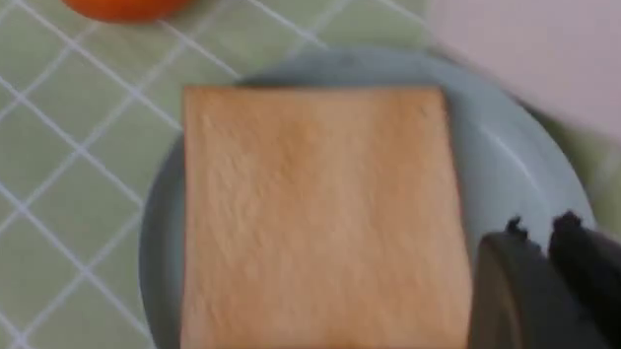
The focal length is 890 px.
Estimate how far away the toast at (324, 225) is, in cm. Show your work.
Actual size ≈ 11.3 cm
Edge pixels: (185, 225), (462, 226)
Apparent size = √((462 - 185)² + (226 - 225)²) = 277 px
Distance from the camera = focal length × actual size / apparent size = 890 × 11.3 / 277 = 36.3 cm
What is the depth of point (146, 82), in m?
0.465
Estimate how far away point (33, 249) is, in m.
0.426
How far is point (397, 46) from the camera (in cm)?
44.8
